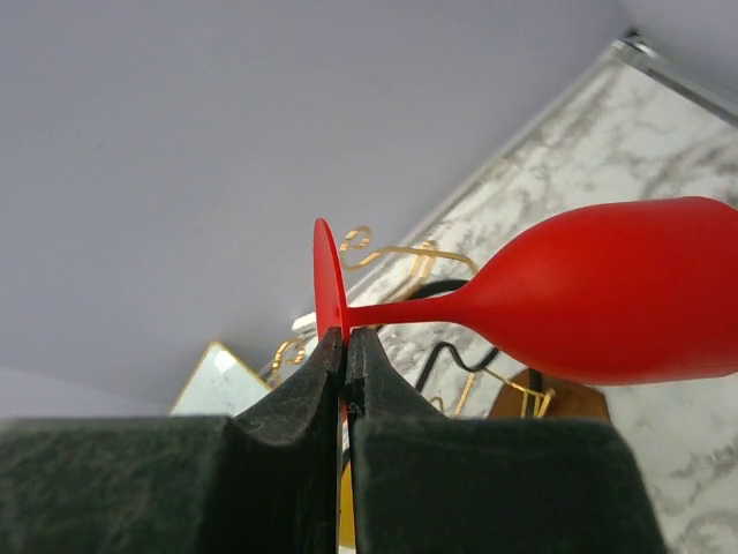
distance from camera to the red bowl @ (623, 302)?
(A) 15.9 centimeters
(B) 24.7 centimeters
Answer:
(A) 15.9 centimeters
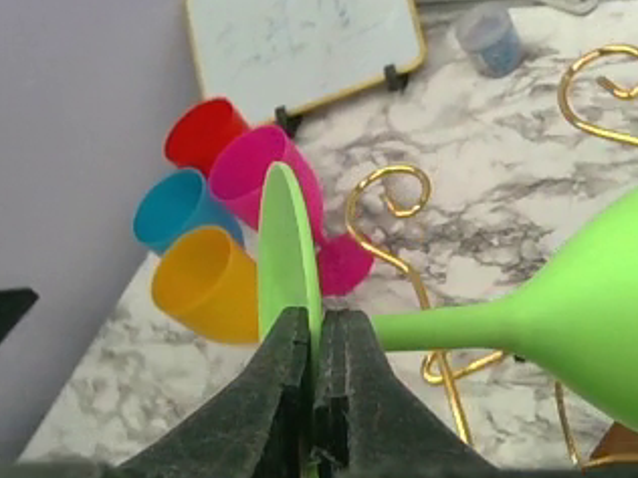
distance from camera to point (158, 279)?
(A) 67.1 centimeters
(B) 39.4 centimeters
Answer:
(A) 67.1 centimeters
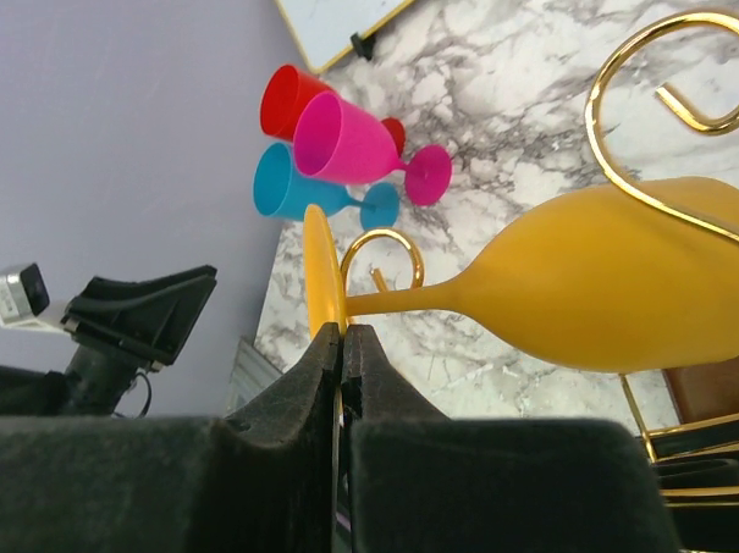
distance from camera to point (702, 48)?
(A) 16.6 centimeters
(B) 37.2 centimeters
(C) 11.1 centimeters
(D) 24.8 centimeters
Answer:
(B) 37.2 centimeters
